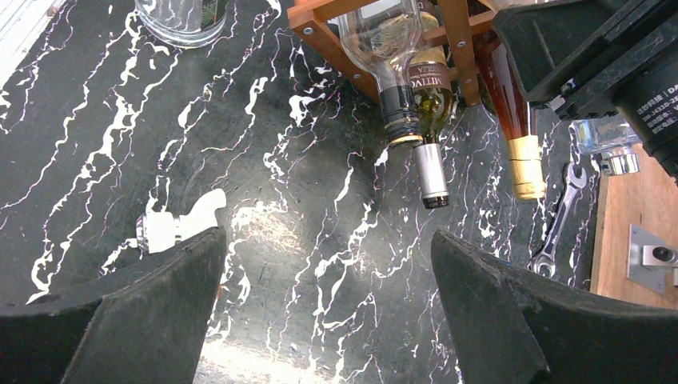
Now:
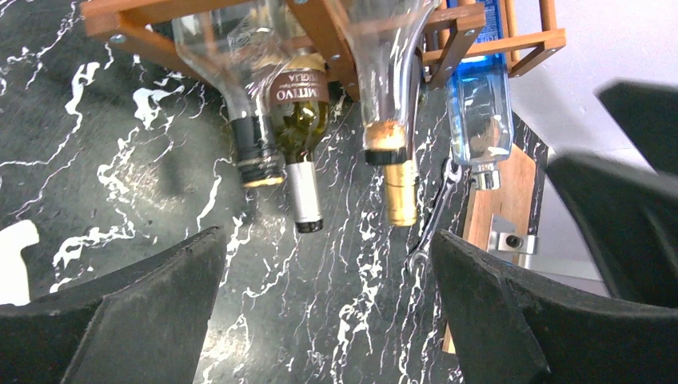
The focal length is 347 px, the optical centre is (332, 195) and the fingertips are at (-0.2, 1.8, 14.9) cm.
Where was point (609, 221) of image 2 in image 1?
out of view
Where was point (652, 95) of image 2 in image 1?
out of view
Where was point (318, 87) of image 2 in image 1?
[443, 77]
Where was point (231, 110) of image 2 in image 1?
[379, 84]
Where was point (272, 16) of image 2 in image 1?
[414, 4]
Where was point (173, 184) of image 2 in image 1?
[316, 171]
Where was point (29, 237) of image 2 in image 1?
[220, 201]
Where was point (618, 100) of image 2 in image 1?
out of view
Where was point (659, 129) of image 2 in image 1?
out of view
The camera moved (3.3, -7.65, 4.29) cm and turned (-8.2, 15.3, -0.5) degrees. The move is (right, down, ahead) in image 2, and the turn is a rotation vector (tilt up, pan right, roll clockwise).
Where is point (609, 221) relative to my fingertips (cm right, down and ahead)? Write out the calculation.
In image 1: out of view, so can't triangulate
Depth ≈ 13.3 cm
Right of the camera ≈ 10.8 cm
Down from the camera ≈ 1.0 cm
From the fingertips = (right, down, depth) - fingertips = (10.8, 1.0, 13.3) - (-0.2, 1.8, 14.9) = (11.0, -0.8, -1.6) cm
Would closing now pinch that exact spot? no
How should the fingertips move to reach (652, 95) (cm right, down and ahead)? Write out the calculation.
In image 1: out of view, so can't triangulate
Depth ≈ 17.4 cm
Right of the camera ≈ 16.3 cm
Down from the camera ≈ -5.1 cm
From the fingertips = (right, down, depth) - fingertips = (16.3, -5.1, 17.4) - (-0.2, 1.8, 14.9) = (16.5, -6.9, 2.5) cm
Would closing now pinch that exact spot? no
